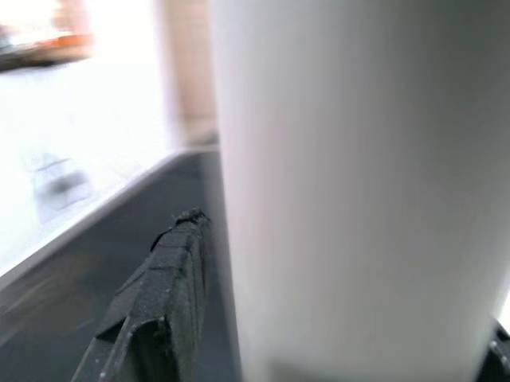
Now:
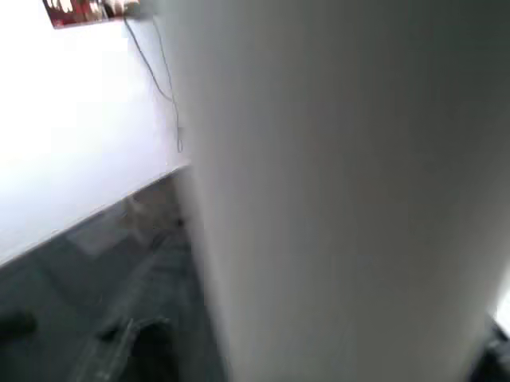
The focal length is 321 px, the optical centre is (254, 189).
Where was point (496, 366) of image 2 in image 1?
on the gripper
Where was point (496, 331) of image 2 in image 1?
on the gripper
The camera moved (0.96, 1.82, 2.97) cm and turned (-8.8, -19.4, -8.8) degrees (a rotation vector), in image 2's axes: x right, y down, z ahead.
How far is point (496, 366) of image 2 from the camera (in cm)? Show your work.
Same point in image 1: it moves with the camera, so can't triangulate
Estimated depth ≈ 6.2 cm
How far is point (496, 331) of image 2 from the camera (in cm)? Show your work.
Same point in image 1: it moves with the camera, so can't triangulate
Estimated depth ≈ 6.3 cm
